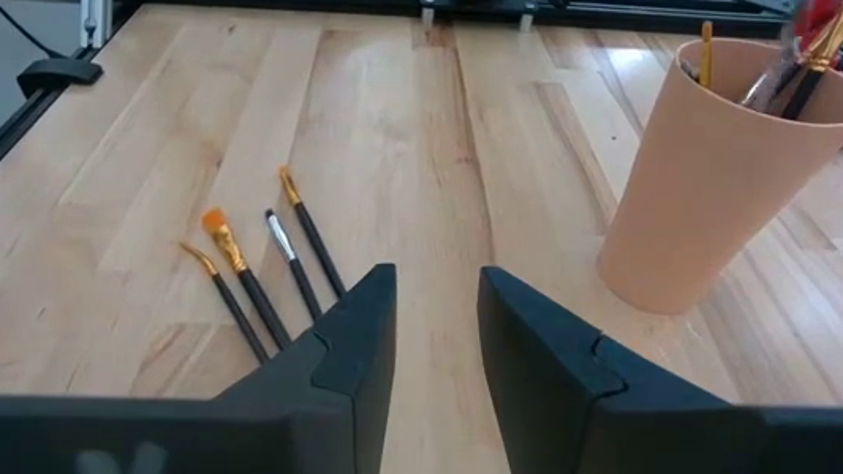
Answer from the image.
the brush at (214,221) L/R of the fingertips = left
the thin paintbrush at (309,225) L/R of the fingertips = left
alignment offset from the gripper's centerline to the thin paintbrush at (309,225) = left by 6.6 cm, down by 5.1 cm
